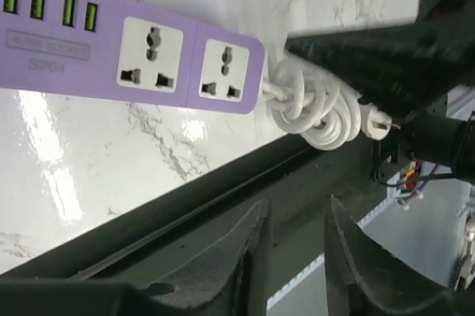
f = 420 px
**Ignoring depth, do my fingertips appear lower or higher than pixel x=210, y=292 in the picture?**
Higher.

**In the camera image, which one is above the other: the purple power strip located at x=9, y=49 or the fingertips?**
The purple power strip located at x=9, y=49.

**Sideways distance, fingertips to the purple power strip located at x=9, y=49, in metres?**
0.115 metres left.

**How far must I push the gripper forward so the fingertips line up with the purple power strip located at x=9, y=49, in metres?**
0.059 metres.

